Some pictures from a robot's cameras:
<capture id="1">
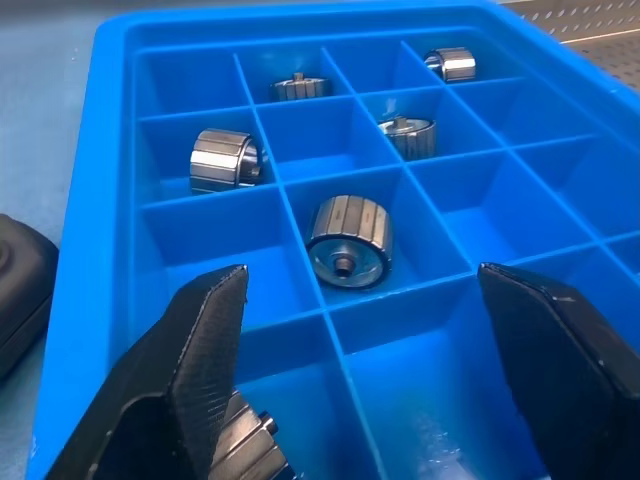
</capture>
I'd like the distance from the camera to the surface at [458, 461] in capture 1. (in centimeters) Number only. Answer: 11.9
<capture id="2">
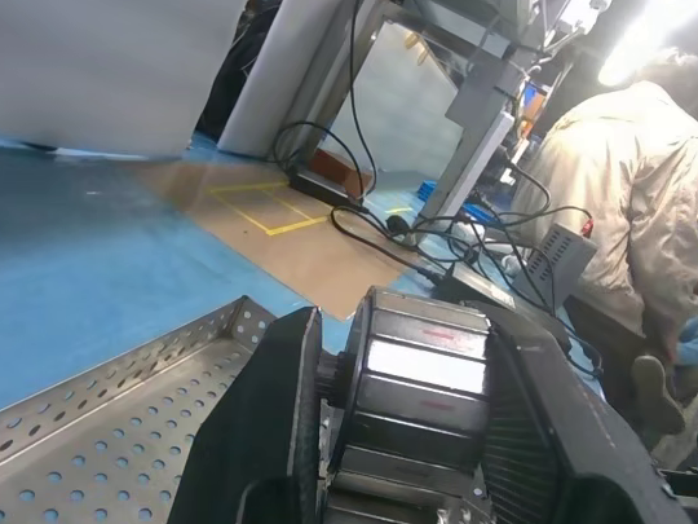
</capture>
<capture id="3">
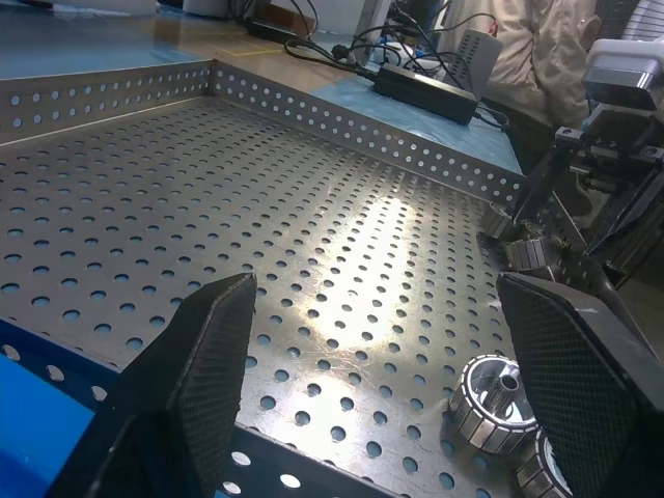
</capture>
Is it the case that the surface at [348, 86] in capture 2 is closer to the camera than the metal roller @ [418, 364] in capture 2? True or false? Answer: false
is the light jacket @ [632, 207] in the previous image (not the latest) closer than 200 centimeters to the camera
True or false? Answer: true
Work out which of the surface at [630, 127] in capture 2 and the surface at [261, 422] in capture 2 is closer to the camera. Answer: surface at [261, 422] in capture 2
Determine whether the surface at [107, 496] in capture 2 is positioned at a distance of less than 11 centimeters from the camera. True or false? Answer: false
